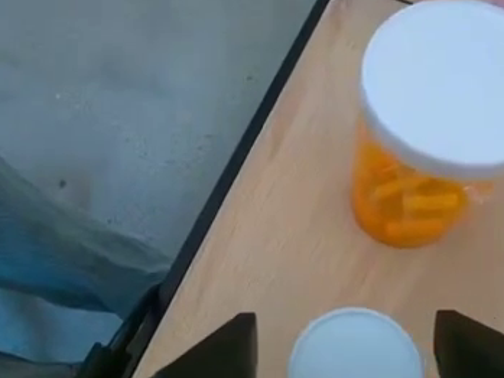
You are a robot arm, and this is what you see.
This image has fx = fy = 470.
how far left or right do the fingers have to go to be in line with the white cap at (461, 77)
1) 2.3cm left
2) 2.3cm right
2
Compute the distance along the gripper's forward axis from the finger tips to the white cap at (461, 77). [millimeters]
15mm
